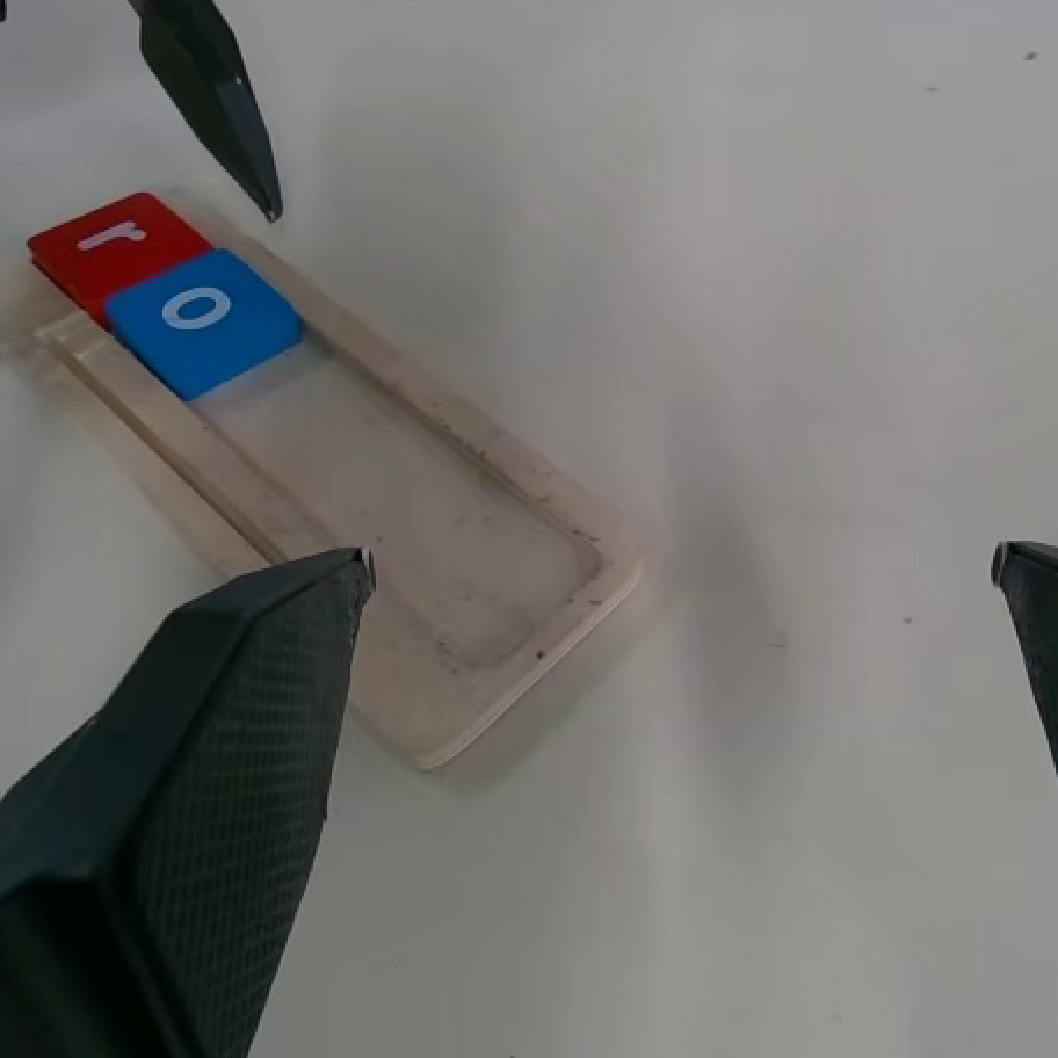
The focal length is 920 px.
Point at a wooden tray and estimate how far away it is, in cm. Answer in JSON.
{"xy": [328, 448], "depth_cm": 20.3}
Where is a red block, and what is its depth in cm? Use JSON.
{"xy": [133, 240], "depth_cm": 23.5}
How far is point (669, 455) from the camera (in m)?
0.206
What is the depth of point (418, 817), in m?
0.152
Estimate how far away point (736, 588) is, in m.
0.185
